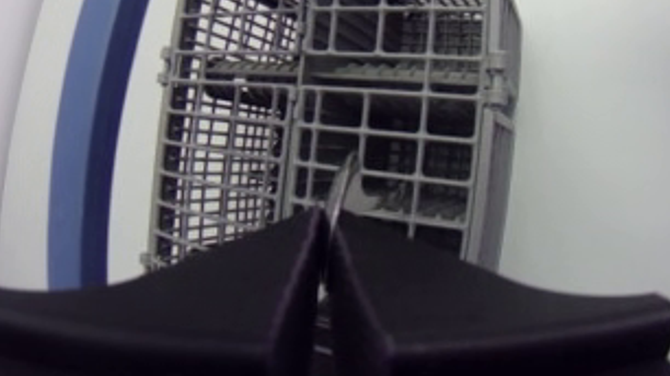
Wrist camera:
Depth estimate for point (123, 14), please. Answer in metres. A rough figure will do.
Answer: 0.10 m
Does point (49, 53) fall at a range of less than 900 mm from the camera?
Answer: yes
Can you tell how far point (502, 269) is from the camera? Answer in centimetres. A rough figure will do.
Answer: 27 cm
